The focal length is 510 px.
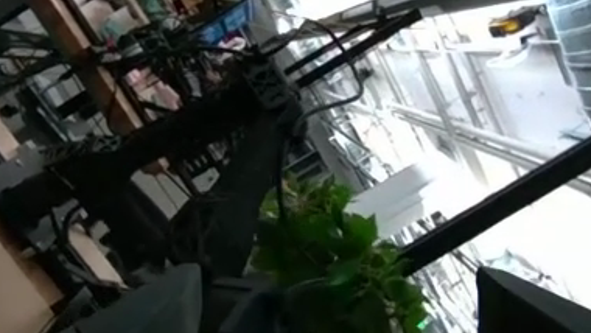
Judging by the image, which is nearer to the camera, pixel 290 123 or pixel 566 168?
pixel 290 123

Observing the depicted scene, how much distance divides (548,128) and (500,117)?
2.223 feet

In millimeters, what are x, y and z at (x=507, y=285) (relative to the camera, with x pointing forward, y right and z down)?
(90, 39, 22)

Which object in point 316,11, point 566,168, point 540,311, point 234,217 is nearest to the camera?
point 540,311

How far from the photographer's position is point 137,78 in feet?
6.29

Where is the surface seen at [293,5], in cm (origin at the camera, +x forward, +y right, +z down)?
(556.5, -2.3, -172.5)

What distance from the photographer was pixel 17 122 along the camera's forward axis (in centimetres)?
255.4

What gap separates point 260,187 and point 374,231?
0.457ft

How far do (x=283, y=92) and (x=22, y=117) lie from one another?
2.41 metres

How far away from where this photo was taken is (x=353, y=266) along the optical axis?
526 mm

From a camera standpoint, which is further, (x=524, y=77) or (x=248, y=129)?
(x=524, y=77)

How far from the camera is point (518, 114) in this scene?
4057 mm

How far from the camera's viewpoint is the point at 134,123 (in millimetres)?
1688

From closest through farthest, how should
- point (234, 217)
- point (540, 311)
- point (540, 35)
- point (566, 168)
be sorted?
point (540, 311), point (234, 217), point (566, 168), point (540, 35)

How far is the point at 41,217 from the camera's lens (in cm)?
68.6

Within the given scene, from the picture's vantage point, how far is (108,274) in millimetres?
808

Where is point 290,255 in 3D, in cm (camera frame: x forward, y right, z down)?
(56.7, -0.6, 10.2)

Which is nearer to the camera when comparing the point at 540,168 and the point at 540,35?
the point at 540,168

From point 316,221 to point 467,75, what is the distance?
4.41 meters

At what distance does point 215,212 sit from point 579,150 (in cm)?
56.6

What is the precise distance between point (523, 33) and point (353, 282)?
3518 millimetres

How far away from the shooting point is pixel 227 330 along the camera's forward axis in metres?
0.38

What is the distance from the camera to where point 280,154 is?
22.74 inches
